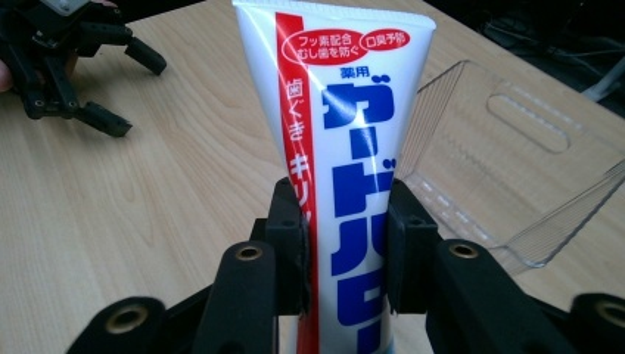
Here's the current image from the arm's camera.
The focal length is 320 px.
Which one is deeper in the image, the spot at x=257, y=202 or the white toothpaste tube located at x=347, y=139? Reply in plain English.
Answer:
Measured from the camera, the farther of the white toothpaste tube located at x=347, y=139 and the spot at x=257, y=202 is the spot at x=257, y=202.
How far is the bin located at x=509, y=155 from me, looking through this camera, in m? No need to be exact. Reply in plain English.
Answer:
Seen from the camera, the bin located at x=509, y=155 lies at a depth of 0.22 m.
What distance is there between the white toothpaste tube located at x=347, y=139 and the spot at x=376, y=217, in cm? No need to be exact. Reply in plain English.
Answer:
The 3D distance between the white toothpaste tube located at x=347, y=139 and the spot at x=376, y=217 comes to 2 cm.
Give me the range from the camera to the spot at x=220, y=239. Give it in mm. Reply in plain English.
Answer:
The spot at x=220, y=239 has a depth from the camera of 256 mm.
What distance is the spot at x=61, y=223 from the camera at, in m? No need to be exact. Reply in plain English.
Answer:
The depth of the spot at x=61, y=223 is 0.26 m.
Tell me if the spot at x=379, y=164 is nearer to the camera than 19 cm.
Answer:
yep
